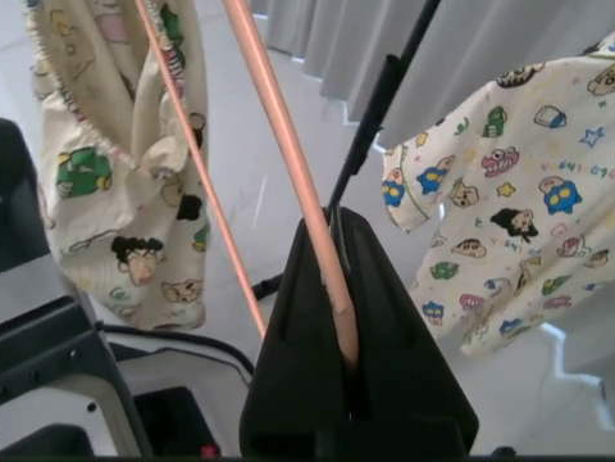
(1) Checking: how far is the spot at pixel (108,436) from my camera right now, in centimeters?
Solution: 33.0 cm from the camera.
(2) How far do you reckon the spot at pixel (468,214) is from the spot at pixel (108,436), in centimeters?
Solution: Roughly 50.0 cm in a straight line.
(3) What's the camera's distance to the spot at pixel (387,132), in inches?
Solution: Roughly 64.0 in.
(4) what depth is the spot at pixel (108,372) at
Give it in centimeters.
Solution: The spot at pixel (108,372) sits about 37.8 cm away.
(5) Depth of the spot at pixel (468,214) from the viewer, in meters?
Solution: Estimated at 0.585 m.
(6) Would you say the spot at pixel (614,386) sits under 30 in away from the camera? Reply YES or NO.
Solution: NO
